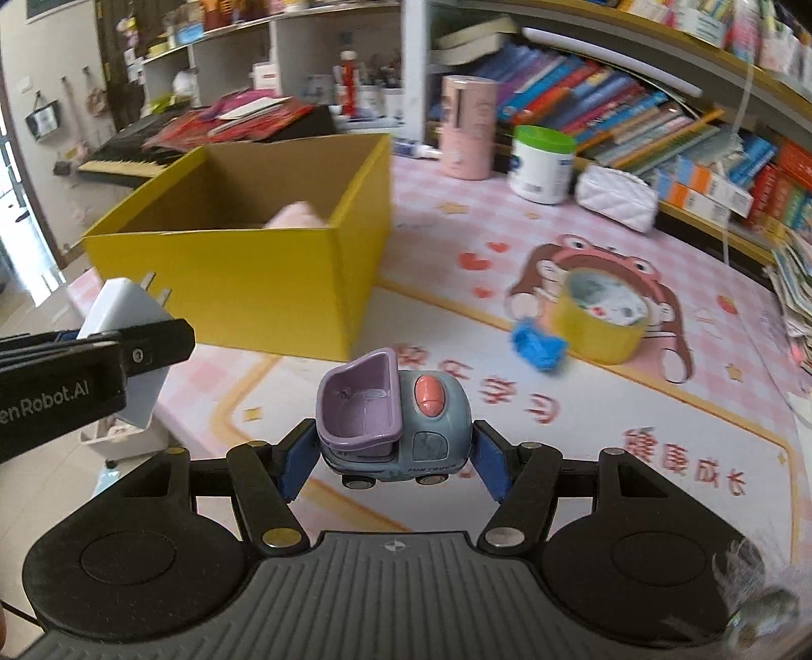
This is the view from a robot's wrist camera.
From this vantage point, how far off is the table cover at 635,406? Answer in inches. 10.3in
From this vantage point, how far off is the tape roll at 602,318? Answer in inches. 11.3in
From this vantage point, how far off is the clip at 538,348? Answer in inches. 11.1in
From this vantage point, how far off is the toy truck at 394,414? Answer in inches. 4.5in
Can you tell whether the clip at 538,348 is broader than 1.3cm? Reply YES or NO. YES
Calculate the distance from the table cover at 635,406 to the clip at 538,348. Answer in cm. 10.0cm
